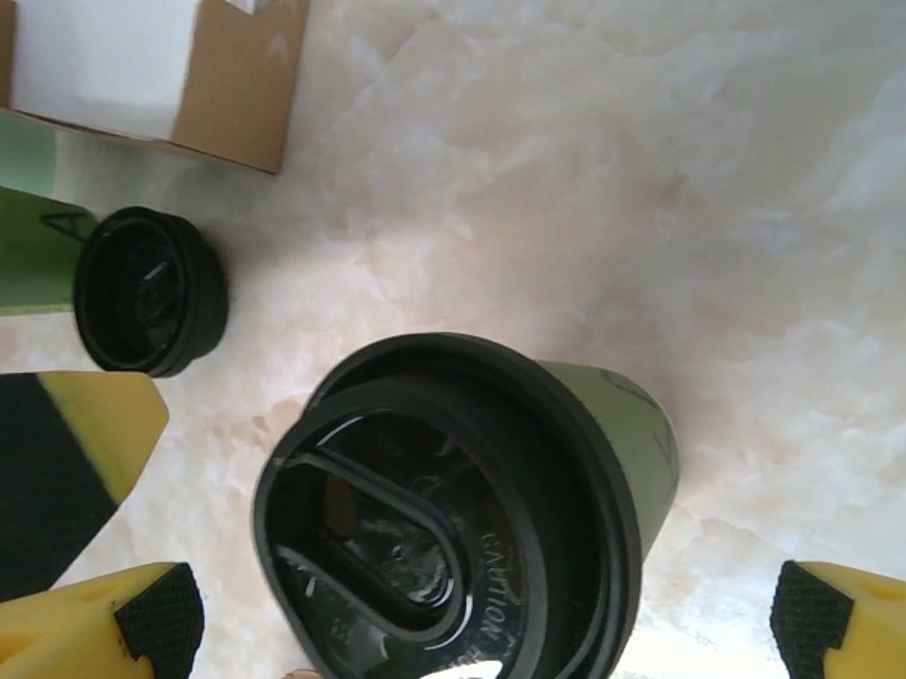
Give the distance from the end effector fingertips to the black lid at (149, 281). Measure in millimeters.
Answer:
312
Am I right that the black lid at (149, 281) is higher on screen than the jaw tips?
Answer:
yes
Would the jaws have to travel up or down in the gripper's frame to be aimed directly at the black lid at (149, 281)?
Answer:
down
